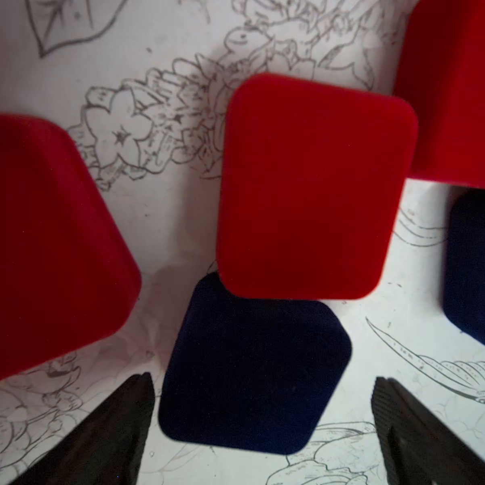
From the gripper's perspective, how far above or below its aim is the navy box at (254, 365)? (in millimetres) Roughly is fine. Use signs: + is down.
-14
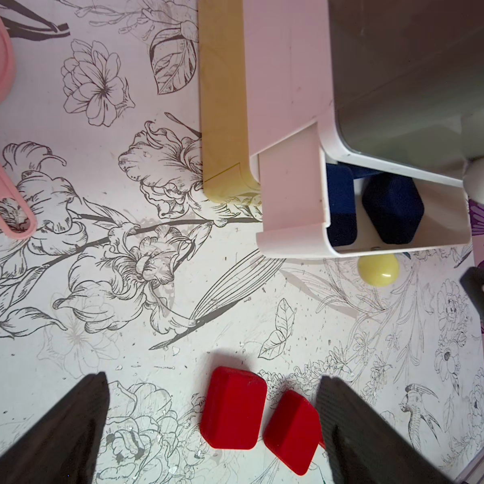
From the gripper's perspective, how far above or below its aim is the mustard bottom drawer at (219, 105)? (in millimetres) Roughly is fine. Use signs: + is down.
-77
